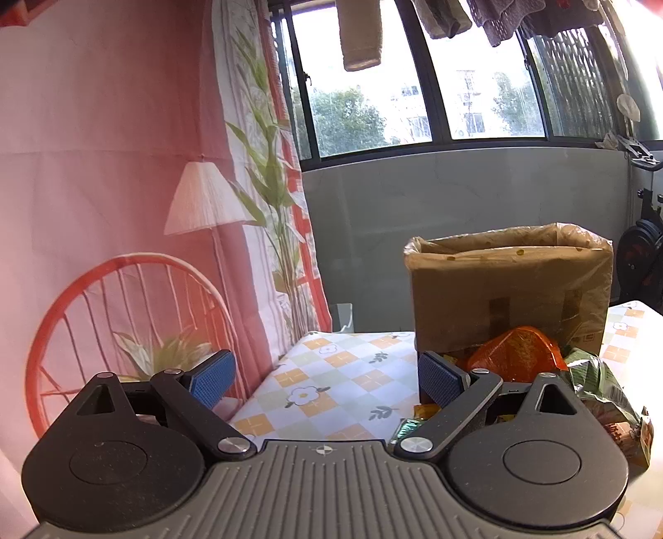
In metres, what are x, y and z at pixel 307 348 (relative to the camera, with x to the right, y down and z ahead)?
(-0.038, 0.149, 0.690)

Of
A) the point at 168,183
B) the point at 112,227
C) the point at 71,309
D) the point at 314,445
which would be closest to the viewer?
the point at 314,445

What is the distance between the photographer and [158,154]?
1.254ft

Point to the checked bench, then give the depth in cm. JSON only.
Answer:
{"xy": [331, 372], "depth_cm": 56.7}

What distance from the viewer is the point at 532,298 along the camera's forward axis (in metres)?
0.325

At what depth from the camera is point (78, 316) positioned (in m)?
0.255

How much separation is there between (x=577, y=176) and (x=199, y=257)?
1.925 meters

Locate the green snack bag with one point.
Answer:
[596, 386]

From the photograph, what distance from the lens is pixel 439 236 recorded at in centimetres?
153.3

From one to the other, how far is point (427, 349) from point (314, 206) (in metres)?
1.325

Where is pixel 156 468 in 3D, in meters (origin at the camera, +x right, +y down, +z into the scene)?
(-0.034, 0.038, 0.048)

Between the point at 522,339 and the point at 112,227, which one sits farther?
the point at 112,227

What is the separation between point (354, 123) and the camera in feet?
5.165

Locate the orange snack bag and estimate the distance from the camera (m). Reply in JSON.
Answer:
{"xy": [517, 359], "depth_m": 0.257}

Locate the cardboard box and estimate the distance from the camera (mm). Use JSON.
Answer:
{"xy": [510, 286], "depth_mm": 330}

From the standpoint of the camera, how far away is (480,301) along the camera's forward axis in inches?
13.72

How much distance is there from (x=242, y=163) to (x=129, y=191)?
0.317 metres

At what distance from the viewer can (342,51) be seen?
1.118 meters

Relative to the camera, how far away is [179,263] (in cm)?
42.7

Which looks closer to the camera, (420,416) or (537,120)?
(420,416)

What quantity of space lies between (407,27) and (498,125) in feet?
2.619
